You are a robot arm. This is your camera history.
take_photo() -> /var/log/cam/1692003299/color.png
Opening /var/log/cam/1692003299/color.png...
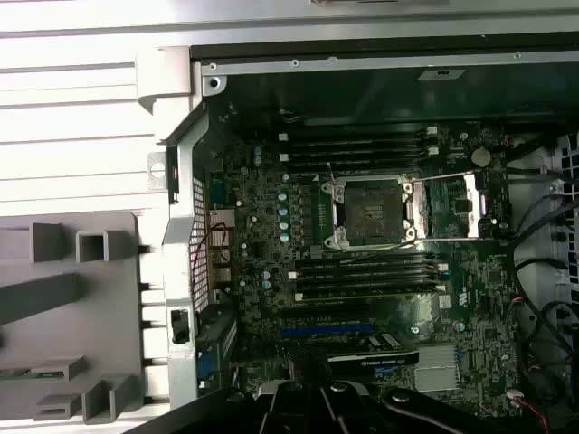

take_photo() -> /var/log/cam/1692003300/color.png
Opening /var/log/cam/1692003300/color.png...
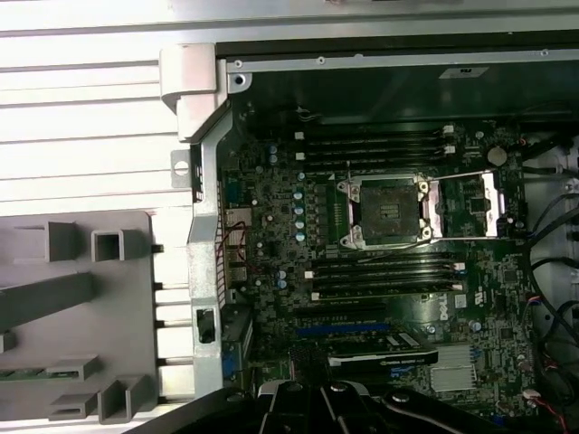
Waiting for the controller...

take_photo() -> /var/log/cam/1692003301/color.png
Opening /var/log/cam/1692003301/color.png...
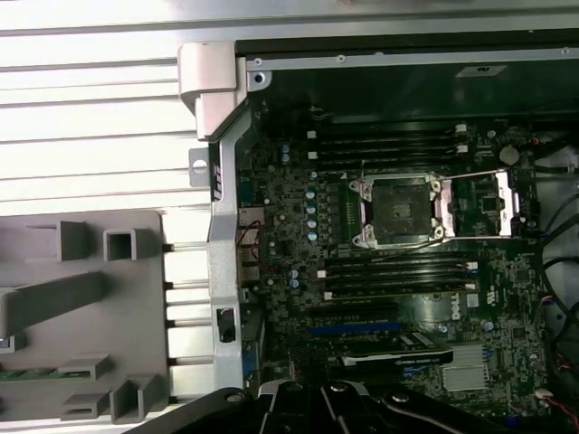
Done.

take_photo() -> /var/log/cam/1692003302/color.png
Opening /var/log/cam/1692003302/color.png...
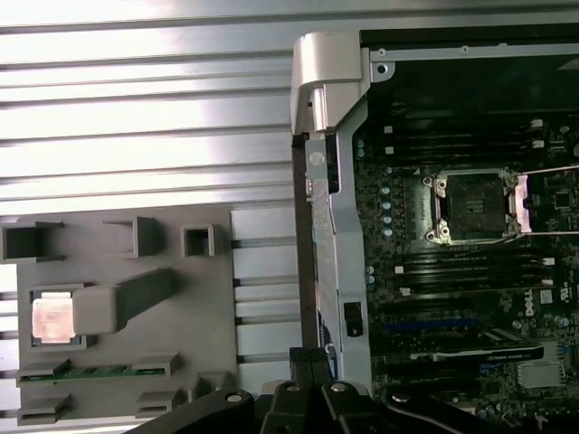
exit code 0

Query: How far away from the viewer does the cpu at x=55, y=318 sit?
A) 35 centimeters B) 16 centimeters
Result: A
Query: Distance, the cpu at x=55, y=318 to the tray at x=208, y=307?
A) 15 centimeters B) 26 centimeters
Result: A
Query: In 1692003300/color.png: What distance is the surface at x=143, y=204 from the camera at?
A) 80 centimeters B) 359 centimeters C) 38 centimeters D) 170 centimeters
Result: C
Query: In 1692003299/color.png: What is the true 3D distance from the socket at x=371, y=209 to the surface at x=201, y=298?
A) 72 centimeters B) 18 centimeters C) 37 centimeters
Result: B
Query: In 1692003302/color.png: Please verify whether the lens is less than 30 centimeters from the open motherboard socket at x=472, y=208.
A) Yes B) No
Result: B
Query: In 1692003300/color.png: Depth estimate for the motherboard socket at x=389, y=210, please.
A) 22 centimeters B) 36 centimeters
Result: B
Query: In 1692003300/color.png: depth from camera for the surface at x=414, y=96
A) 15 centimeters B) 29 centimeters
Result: B
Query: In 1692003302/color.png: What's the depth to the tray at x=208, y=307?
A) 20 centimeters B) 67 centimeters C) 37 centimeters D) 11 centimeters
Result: C
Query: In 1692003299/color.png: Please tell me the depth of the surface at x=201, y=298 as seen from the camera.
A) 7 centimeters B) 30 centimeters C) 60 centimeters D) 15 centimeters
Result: B
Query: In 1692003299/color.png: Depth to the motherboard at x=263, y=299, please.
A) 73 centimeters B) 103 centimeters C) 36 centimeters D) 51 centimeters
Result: C
